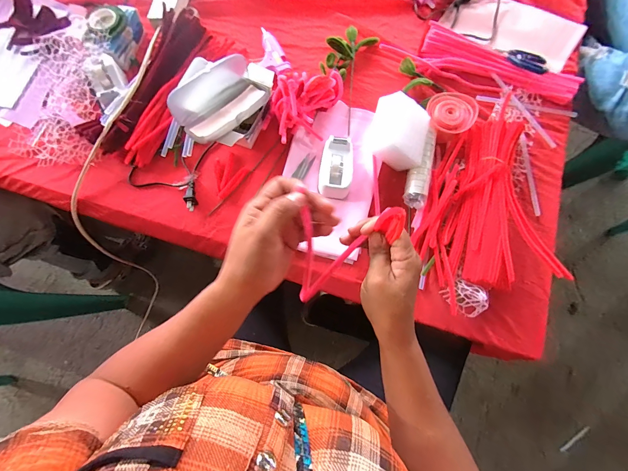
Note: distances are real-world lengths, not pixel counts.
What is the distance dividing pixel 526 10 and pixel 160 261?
1187 mm

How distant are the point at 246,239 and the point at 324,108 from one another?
0.38m

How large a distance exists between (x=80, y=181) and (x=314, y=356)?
0.79m

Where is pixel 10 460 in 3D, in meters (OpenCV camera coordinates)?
(-0.189, 0.140, 0.181)

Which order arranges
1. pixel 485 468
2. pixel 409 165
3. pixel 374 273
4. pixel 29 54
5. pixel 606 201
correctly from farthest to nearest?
pixel 606 201
pixel 485 468
pixel 29 54
pixel 409 165
pixel 374 273

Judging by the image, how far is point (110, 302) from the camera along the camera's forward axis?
2.923ft

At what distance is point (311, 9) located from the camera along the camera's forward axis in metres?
0.61

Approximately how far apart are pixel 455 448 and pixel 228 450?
0.24m

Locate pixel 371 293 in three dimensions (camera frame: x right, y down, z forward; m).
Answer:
(0.055, 0.056, 0.281)

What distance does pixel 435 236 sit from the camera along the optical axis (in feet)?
1.58

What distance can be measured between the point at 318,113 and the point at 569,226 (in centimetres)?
108.2

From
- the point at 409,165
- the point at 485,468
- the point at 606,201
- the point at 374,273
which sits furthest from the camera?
the point at 606,201

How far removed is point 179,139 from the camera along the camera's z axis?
20.65 inches

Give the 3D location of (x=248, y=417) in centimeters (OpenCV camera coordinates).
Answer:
(-5.0, 13.8, 22.1)

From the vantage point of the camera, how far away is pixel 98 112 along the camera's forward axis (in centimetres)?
51.3

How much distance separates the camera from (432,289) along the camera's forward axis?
0.48m

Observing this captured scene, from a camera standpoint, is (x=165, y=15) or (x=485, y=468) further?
(x=485, y=468)

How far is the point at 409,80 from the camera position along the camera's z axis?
0.56 metres

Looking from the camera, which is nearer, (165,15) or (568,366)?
(165,15)

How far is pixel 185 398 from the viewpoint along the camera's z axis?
22.8 centimetres

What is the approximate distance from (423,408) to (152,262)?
3.237 ft

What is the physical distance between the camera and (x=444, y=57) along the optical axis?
57.3cm

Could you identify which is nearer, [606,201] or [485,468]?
[485,468]
